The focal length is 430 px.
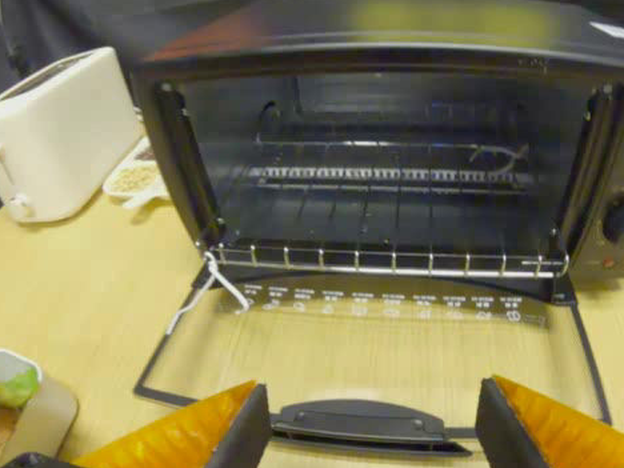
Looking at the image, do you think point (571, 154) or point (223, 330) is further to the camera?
point (223, 330)

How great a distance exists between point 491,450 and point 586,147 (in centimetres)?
18.7

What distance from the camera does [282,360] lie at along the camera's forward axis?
27.0 centimetres

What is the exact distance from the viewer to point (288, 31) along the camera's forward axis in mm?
229

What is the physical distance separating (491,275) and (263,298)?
16.5 centimetres

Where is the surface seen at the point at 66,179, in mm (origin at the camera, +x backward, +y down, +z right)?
(-413, -65, -275)

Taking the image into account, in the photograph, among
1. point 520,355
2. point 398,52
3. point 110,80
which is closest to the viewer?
point 398,52

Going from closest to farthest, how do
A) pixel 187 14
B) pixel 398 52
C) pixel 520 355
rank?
pixel 398 52, pixel 520 355, pixel 187 14

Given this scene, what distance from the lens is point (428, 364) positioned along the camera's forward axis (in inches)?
9.83

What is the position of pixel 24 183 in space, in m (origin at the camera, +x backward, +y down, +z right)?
(-0.385, -0.059, -0.318)

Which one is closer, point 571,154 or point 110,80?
point 571,154

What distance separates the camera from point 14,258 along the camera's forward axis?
0.403 meters

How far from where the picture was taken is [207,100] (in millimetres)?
274

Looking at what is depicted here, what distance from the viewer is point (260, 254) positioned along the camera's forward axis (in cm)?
31.8

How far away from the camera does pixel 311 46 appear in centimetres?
19.9

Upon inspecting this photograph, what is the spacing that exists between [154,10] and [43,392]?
2.226 feet

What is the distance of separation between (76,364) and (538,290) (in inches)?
13.79

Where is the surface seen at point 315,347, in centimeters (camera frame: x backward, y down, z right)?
(-27.5, 8.6, 0.1)

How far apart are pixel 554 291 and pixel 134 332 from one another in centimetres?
31.4

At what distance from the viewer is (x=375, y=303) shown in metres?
0.296

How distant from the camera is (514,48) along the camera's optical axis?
17.6 cm

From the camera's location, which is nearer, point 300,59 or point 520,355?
point 300,59

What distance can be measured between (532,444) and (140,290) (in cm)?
32.5
